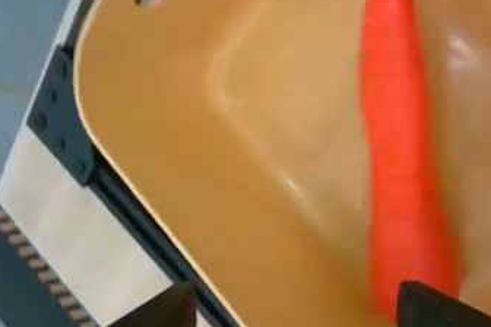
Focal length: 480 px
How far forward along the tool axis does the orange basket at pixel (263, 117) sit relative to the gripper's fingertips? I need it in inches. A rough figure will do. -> I'd say 6 inches.
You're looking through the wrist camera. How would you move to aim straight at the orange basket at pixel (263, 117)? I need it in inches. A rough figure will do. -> Shift 0 inches left and 1 inch up.
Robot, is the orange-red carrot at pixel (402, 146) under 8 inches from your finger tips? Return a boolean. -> true
